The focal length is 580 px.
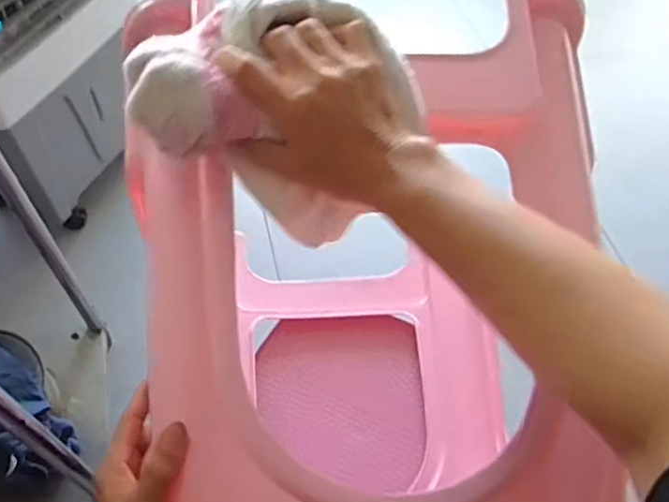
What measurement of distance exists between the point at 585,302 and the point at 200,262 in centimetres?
23.8

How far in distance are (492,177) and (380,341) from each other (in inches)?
14.51

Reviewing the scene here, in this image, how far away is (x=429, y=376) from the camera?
729mm

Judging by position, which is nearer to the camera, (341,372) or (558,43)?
(558,43)

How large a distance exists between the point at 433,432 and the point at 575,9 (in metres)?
0.46

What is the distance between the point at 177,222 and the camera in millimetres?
409

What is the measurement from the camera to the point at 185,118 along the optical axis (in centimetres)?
37.2

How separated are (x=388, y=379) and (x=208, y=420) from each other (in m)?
0.41

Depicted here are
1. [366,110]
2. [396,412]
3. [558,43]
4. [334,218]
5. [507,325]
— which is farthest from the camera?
[396,412]

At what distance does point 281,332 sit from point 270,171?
394 millimetres

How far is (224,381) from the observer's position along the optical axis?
0.36 meters

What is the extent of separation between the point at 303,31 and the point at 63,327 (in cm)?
106.6

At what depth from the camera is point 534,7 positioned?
498mm

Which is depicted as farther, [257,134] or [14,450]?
[14,450]

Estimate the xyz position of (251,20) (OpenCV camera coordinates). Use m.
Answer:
(-0.058, -0.156, 0.396)

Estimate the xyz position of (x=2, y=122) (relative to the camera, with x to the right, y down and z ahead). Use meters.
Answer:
(-0.688, -0.265, 1.144)

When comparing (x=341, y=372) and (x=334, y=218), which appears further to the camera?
(x=341, y=372)

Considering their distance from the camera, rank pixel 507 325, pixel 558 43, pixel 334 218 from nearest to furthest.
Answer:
1. pixel 507 325
2. pixel 334 218
3. pixel 558 43

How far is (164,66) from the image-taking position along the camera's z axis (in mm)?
360

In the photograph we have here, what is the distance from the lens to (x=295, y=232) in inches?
17.08

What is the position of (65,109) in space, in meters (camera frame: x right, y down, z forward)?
(-0.658, -0.344, 1.363)

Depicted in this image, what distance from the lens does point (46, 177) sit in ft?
4.59

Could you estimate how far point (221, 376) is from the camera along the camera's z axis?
0.36 m
